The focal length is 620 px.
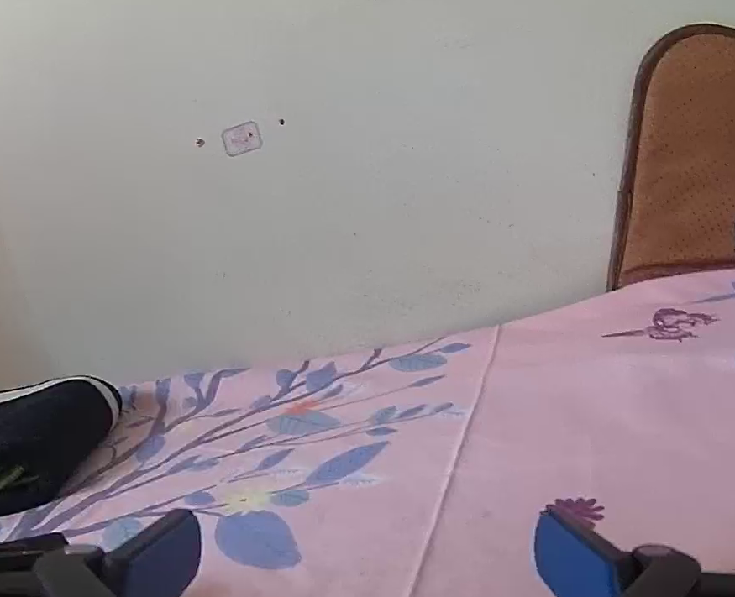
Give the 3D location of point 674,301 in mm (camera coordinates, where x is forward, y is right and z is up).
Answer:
(402, 214, 2)

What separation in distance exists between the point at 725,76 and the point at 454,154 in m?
0.228

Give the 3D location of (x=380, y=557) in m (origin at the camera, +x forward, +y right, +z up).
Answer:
(0.233, 0.005, -0.102)

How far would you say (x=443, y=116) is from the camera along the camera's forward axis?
1.570 feet

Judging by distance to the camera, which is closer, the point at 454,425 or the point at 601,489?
the point at 601,489

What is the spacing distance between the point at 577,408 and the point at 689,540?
0.128m

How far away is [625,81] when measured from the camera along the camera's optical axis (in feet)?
1.439

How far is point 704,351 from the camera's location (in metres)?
0.312

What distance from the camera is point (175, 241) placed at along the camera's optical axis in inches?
21.93

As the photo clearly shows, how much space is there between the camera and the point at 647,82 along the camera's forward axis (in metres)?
0.427

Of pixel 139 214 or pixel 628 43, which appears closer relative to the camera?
pixel 628 43

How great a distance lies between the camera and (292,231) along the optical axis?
0.531 meters

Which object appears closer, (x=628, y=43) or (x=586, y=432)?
(x=586, y=432)

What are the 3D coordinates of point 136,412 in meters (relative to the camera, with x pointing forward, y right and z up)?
(0.576, -0.226, -0.108)

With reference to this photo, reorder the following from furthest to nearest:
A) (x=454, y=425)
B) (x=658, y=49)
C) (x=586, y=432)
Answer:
(x=658, y=49)
(x=454, y=425)
(x=586, y=432)

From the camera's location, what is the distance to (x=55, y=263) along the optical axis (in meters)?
0.593

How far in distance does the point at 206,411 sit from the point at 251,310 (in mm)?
100

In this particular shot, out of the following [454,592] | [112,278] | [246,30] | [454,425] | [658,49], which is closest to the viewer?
[454,592]

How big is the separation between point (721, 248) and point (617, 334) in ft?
0.465

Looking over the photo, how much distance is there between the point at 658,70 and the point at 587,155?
0.092 metres

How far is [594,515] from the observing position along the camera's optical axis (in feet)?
0.709

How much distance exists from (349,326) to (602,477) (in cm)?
32.5

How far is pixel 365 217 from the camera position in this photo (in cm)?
51.4
